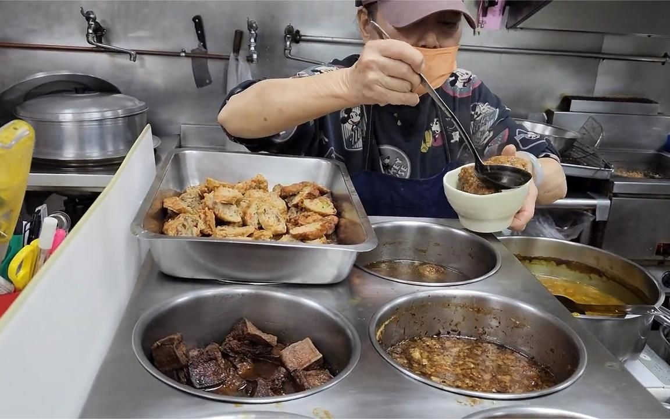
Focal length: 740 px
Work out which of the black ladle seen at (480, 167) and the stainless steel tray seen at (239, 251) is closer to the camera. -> the stainless steel tray
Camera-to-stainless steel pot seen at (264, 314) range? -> 91.8 cm
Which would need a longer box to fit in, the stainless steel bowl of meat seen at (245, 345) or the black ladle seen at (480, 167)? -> the black ladle
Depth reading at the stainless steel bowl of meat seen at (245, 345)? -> 88.4 cm
